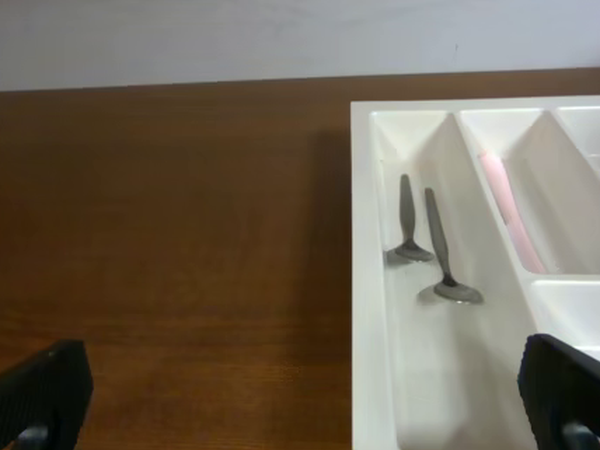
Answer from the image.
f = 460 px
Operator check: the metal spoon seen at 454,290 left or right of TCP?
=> right
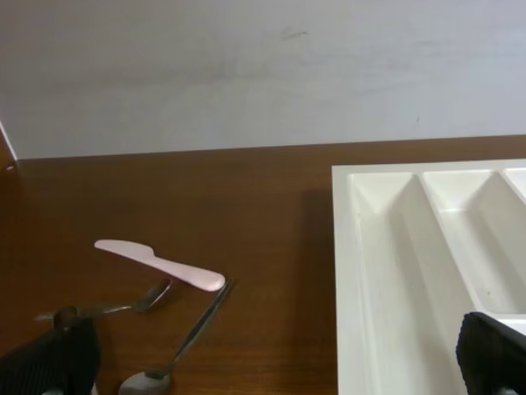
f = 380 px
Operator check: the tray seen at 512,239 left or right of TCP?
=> right
